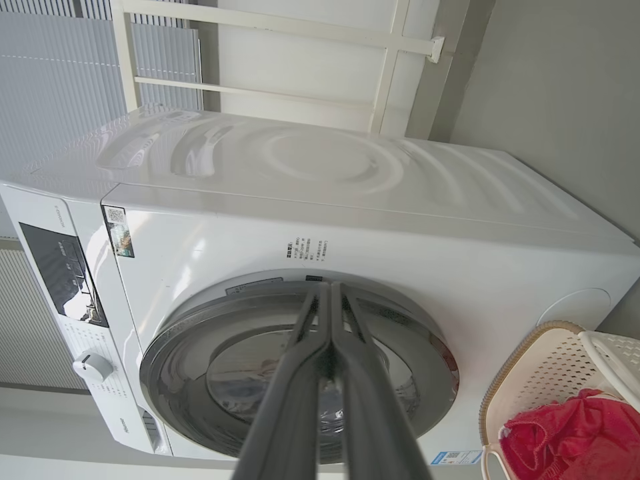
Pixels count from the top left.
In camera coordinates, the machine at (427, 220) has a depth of 422 mm.
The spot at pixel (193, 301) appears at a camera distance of 425 mm.
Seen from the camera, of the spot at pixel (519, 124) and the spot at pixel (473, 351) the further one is the spot at pixel (519, 124).
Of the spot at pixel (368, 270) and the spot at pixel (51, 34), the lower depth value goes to the spot at pixel (368, 270).
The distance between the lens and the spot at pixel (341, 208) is 422 mm.
